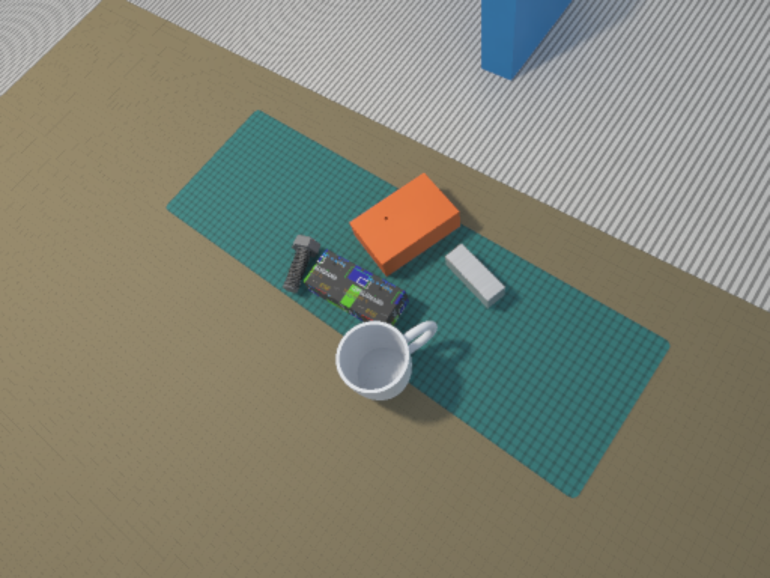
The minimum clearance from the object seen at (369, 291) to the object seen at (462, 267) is 6.4 cm.
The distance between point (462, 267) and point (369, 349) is 14.5 cm.
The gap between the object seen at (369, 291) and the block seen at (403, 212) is 1.4 cm.
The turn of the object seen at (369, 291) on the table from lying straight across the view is 33°.
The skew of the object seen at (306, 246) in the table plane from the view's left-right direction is 74°.
